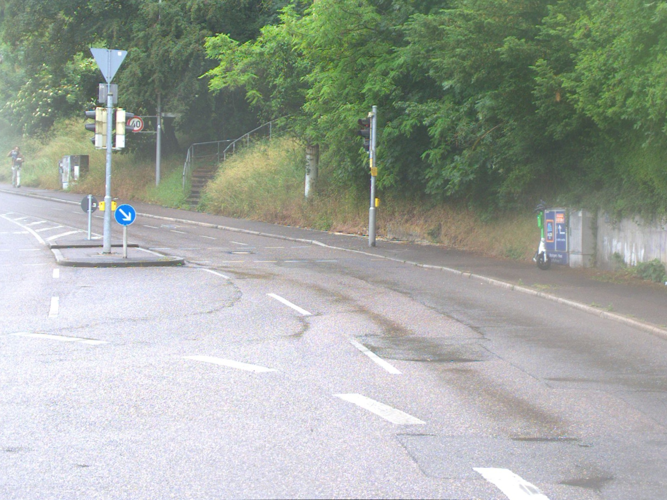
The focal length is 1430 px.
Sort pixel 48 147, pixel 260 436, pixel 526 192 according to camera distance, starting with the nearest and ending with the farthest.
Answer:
pixel 260 436 → pixel 526 192 → pixel 48 147

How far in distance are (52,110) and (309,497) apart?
2437 inches

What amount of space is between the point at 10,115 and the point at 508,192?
47.5m

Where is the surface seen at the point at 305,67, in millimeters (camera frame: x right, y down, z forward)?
(-813, -5352, 42108)

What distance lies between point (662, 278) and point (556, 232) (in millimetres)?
3124

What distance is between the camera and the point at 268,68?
135 feet

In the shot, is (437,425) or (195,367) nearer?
(437,425)

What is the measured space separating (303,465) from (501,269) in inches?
718

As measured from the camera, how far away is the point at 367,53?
3651 cm

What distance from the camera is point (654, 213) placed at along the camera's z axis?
2432 centimetres

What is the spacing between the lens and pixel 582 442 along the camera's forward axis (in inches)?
383

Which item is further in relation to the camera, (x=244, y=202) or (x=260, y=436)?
(x=244, y=202)

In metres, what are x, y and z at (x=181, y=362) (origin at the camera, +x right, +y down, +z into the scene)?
(-1.46, 1.07, 13.69)

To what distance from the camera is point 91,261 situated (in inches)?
1085

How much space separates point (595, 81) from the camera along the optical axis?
2262 centimetres

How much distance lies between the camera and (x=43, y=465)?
339 inches

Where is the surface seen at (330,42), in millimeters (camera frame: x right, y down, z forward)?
(-75, -4861, 33716)

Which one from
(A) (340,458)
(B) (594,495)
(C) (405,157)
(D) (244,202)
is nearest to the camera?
(B) (594,495)

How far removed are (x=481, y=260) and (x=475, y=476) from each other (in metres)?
20.7

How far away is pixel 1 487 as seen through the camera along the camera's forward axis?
7855 millimetres

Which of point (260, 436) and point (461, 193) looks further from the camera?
point (461, 193)

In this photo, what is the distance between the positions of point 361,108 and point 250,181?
1104 cm

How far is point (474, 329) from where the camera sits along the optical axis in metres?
17.2
